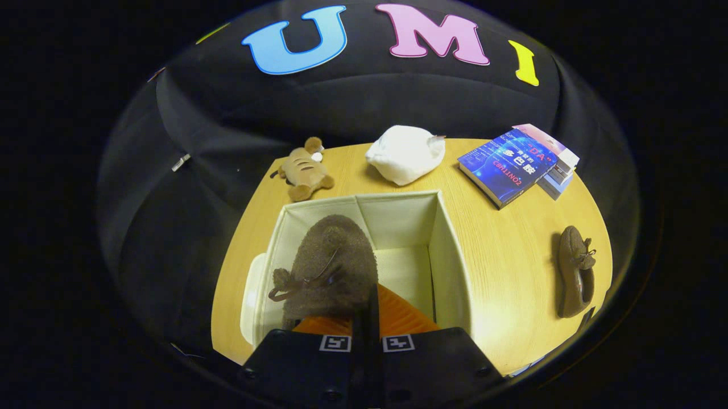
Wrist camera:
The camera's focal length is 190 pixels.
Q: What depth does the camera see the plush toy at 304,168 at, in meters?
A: 0.435 m
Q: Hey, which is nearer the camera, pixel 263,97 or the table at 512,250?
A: the table at 512,250
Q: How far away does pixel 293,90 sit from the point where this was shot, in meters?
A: 0.416 m
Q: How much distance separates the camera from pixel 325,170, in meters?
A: 0.444 m
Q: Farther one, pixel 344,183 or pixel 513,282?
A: pixel 344,183
